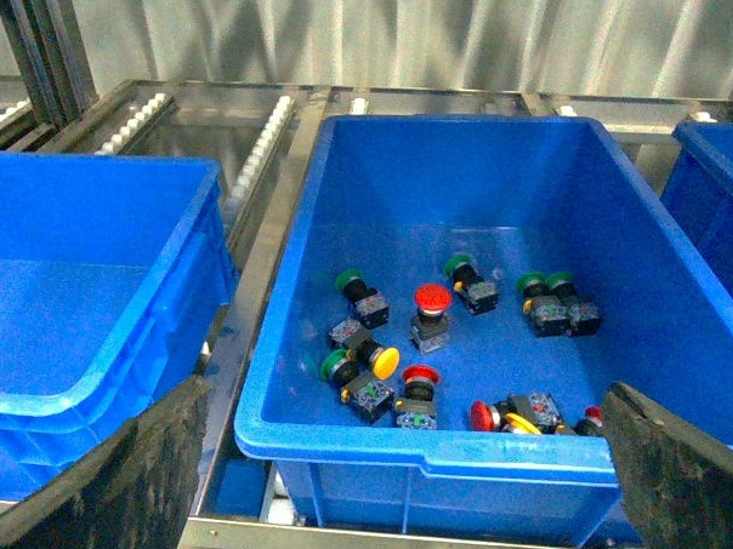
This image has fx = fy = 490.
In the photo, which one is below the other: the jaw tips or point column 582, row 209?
In the photo, the jaw tips are below point column 582, row 209.

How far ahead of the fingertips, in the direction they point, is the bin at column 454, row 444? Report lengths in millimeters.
120 mm along the approach axis.

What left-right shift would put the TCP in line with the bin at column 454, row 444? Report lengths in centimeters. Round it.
Should be 5 cm to the right.

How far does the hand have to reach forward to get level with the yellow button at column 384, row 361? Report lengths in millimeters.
The yellow button at column 384, row 361 is 320 mm ahead.

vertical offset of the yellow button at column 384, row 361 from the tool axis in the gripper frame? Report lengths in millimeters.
It's 250 mm down in the gripper's frame.

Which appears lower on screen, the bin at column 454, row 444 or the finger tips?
The bin at column 454, row 444 is lower in the image.

